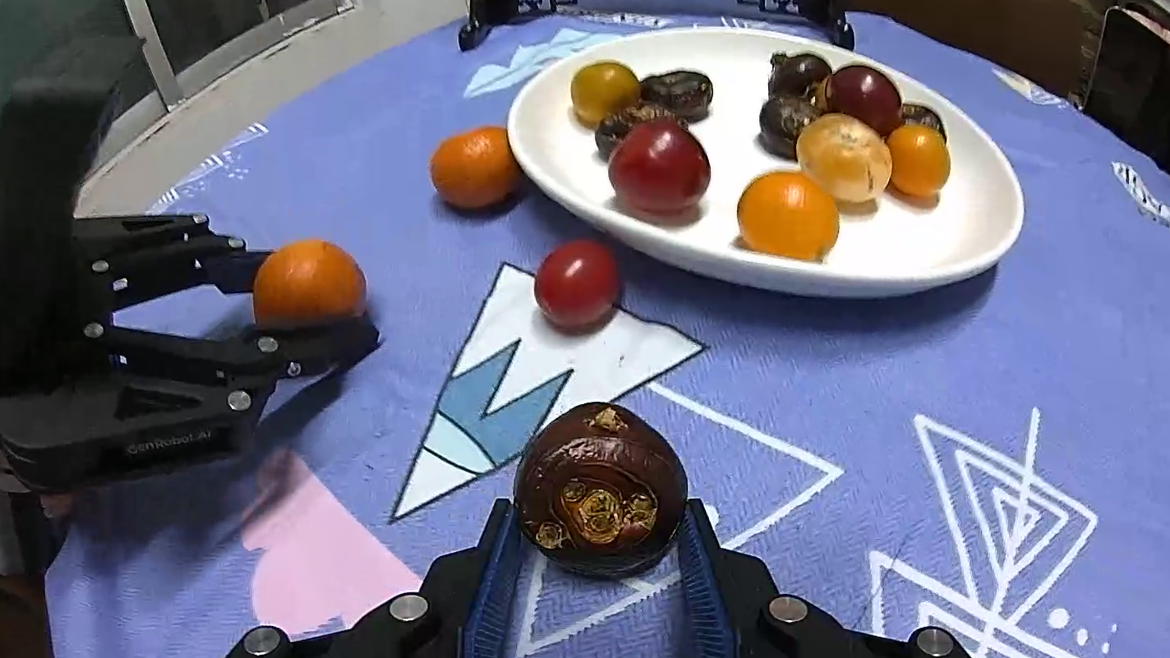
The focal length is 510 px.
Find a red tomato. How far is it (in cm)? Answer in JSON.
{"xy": [577, 287], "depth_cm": 16.1}
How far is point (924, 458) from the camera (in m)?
0.133
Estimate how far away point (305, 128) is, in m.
0.339
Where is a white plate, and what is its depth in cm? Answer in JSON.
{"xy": [900, 250], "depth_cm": 17.9}
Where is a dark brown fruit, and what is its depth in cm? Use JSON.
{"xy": [599, 484], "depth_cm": 11.2}
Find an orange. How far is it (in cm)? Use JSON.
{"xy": [786, 213], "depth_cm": 15.5}
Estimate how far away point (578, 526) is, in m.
0.113
